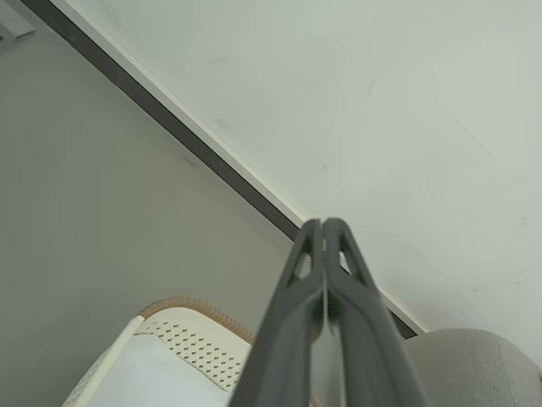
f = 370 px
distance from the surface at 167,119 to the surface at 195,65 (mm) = 129
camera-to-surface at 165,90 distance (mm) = 716
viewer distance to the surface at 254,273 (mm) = 741
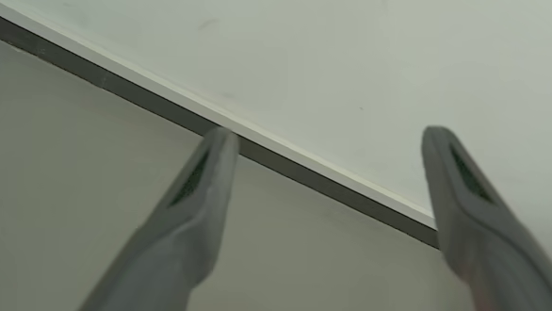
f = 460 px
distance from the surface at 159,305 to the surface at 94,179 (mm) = 634
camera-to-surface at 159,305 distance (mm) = 76
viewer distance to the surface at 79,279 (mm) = 570
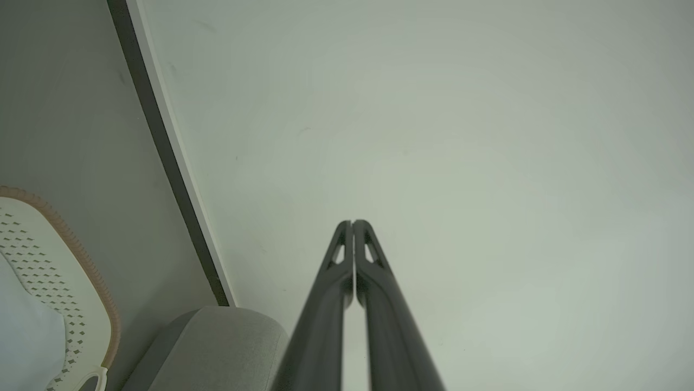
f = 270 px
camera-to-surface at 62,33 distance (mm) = 338
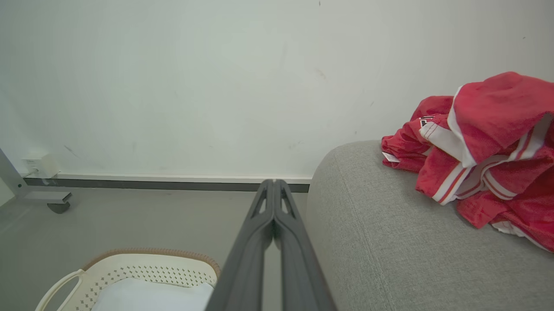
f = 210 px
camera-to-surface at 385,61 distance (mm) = 552
